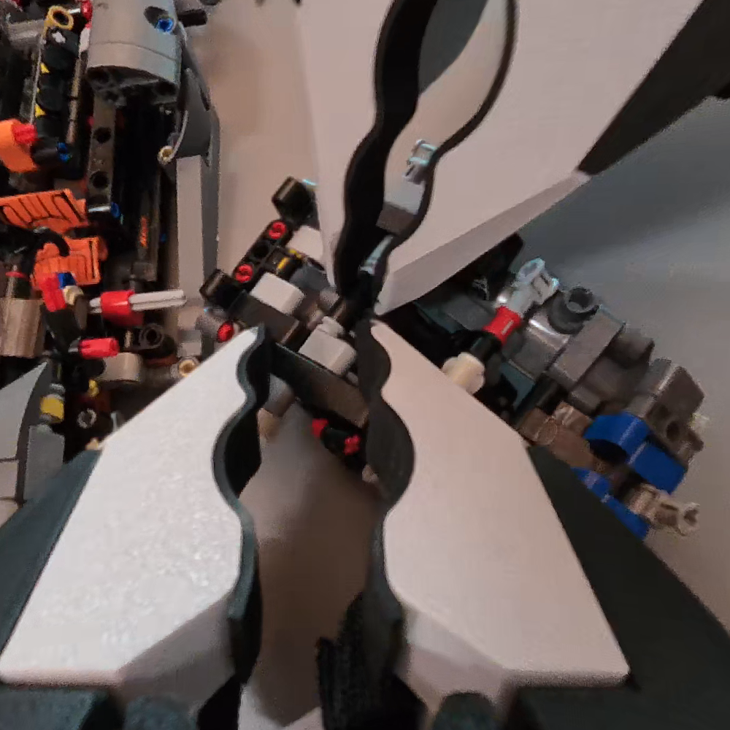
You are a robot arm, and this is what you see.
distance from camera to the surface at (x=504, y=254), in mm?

It's 153 mm away.

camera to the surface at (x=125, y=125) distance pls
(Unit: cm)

Its depth is about 18.2 cm.

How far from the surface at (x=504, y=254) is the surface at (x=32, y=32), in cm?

Roughly 17.7 cm.

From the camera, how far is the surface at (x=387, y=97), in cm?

The surface at (x=387, y=97) sits about 11.6 cm away.

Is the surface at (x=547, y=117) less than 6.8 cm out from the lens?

no

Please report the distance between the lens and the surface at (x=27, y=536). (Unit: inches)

2.9 in.

